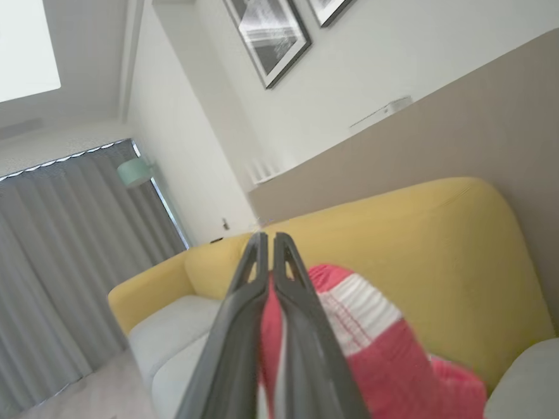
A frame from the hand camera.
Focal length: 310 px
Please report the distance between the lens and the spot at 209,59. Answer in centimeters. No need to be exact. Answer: 195cm
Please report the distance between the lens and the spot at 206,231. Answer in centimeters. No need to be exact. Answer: 275cm
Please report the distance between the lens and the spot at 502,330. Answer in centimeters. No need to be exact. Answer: 68cm
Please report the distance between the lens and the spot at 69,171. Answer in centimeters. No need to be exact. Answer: 312cm
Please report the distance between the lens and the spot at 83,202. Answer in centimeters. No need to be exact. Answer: 311cm
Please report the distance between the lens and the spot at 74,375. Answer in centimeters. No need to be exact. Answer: 274cm
